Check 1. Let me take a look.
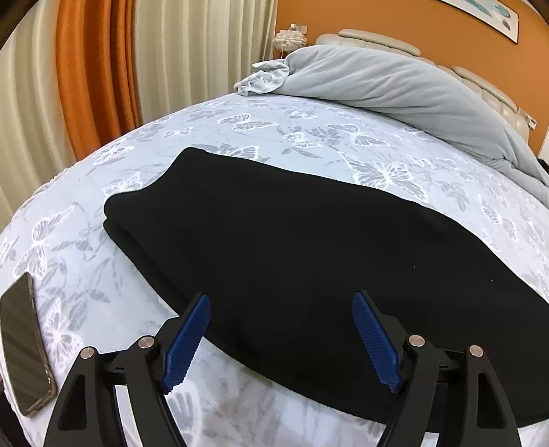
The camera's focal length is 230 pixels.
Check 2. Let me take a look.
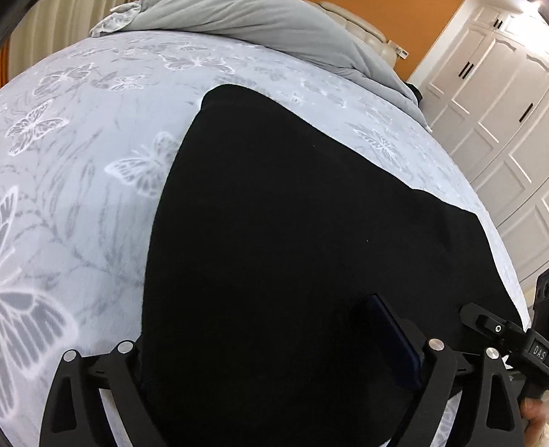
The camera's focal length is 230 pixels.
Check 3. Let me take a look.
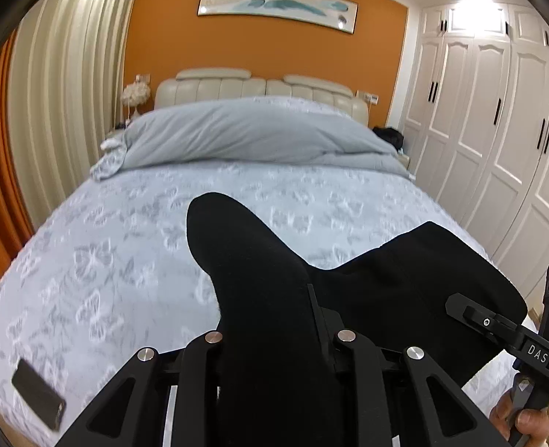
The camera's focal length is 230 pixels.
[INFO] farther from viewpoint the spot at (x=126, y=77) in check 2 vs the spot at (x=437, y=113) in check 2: spot at (x=437, y=113) in check 2
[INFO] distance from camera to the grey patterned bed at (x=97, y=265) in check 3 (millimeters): 401
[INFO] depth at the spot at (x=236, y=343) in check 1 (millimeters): 137
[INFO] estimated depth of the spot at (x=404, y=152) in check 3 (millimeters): 2001
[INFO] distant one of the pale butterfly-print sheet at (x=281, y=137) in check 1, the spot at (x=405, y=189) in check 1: pale butterfly-print sheet at (x=281, y=137) in check 1
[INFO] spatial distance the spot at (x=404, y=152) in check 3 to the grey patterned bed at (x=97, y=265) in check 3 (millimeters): 2507
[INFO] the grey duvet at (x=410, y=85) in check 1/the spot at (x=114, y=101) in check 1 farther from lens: spot at (x=114, y=101) in check 1
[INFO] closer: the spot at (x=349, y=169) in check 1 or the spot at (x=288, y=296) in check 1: spot at (x=288, y=296) in check 1
